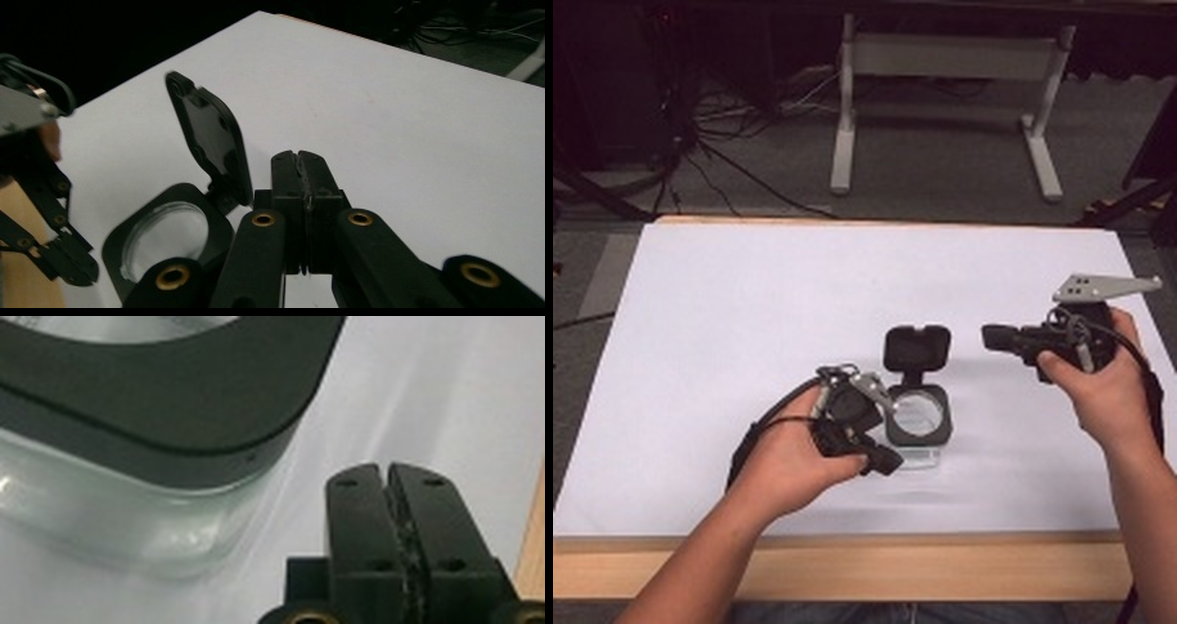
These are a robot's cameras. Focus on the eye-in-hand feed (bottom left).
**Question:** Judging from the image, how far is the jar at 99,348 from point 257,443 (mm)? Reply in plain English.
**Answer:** Measured point to point, the jar at 99,348 and point 257,443 are 22 mm apart.

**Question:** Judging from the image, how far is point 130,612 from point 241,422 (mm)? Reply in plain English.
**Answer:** Measured point to point, point 130,612 and point 241,422 are 86 mm apart.

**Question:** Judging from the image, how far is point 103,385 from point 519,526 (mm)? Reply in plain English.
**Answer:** Measured point to point, point 103,385 and point 519,526 are 137 mm apart.

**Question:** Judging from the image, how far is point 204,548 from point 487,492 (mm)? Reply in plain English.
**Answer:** Measured point to point, point 204,548 and point 487,492 are 82 mm apart.

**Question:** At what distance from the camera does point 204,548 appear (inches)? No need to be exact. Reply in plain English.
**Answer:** Relative to the camera, point 204,548 sits at a depth of 6 in.

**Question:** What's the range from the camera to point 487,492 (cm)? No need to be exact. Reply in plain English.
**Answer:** Looking through the camera, point 487,492 is about 19 cm away.

